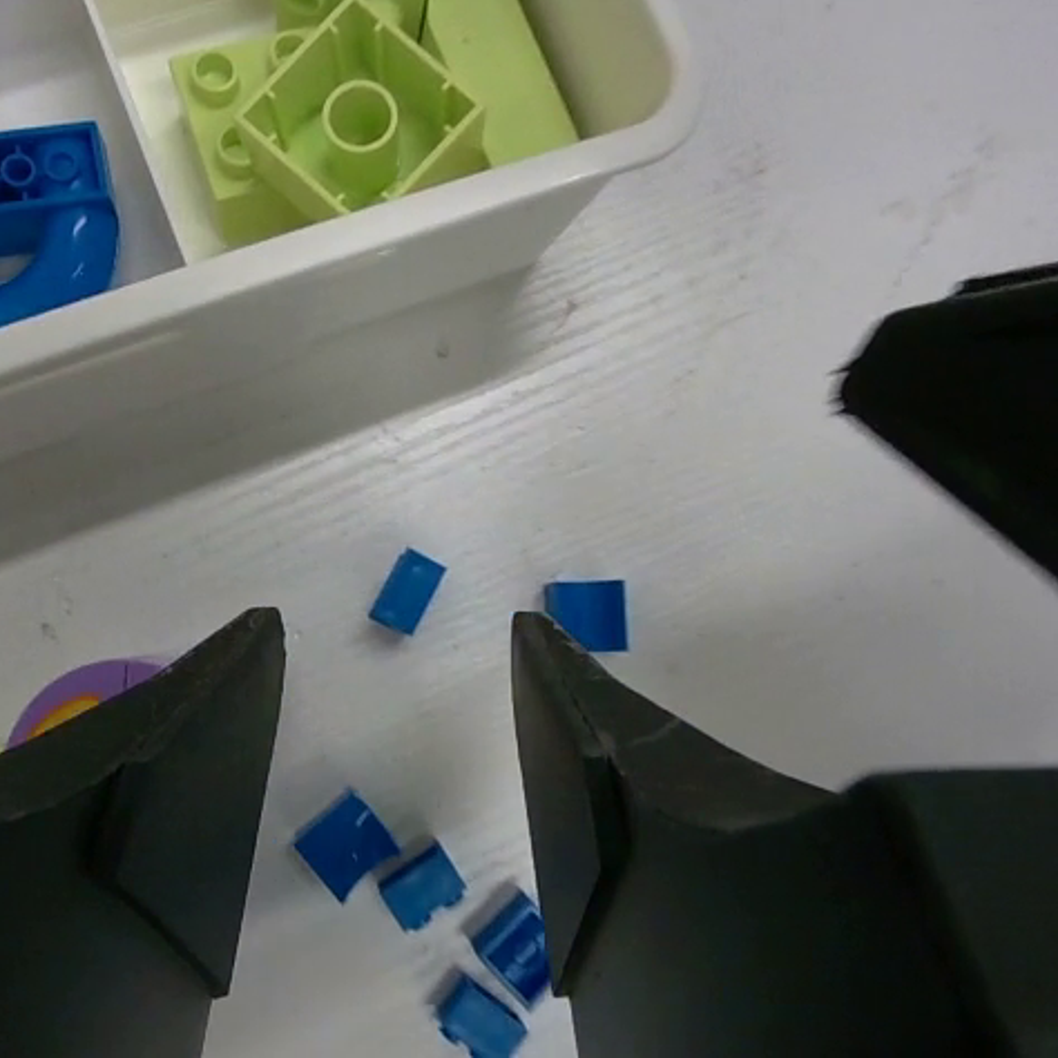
For it to be horizontally centred in the picture, the blue brick @ (x=344, y=844) would have to travel to the right.
Vertical direction in the photo, the blue brick @ (x=344, y=844) to the yellow-green block @ (x=478, y=36): up.
